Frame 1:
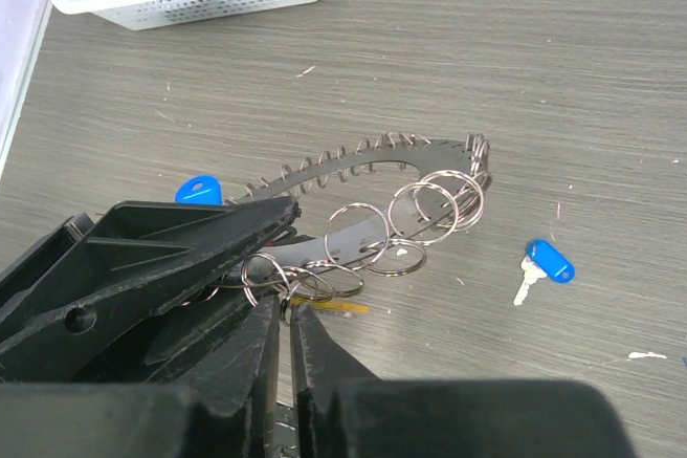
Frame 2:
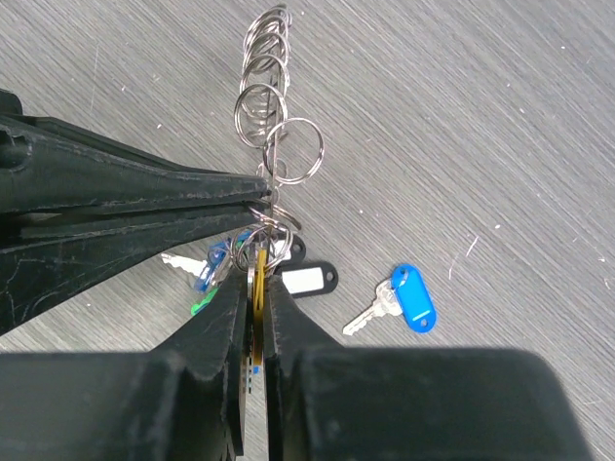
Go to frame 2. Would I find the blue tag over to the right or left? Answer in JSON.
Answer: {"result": "right"}
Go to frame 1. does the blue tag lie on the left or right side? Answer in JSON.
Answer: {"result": "right"}
